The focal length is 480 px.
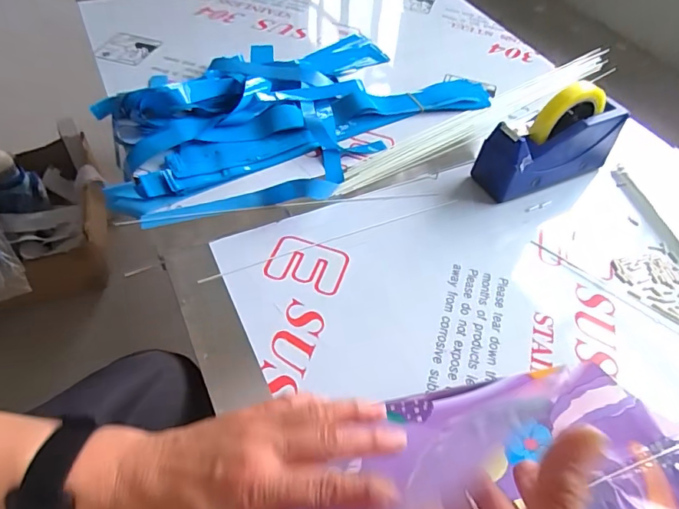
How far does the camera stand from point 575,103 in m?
0.62

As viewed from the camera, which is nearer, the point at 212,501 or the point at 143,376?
the point at 212,501

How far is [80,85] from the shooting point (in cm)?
179.4

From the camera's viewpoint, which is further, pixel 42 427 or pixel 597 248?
pixel 597 248

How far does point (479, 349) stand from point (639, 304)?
8.59 inches

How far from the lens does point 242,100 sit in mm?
747

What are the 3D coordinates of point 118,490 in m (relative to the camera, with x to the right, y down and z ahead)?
(-0.120, 0.128, 0.260)

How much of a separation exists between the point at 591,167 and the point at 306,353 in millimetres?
522

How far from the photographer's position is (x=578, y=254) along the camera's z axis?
616 millimetres

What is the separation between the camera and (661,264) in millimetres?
615

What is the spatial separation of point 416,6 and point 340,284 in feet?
2.61

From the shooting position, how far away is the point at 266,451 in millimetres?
264

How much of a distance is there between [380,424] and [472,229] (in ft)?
1.28

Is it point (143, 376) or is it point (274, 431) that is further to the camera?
point (143, 376)

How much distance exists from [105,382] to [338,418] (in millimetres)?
293

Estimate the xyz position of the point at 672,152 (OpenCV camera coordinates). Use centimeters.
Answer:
(51.1, -15.6, 73.7)

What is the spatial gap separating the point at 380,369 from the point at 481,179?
337 millimetres

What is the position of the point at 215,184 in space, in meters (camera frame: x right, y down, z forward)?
(-0.170, -0.096, 0.659)

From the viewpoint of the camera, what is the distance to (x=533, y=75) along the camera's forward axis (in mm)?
930

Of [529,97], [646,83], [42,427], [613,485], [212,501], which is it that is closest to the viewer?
[212,501]

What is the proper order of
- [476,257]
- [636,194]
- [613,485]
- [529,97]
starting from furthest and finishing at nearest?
[529,97] > [636,194] > [476,257] > [613,485]

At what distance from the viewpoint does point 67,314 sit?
1.08 m

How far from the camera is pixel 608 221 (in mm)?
662
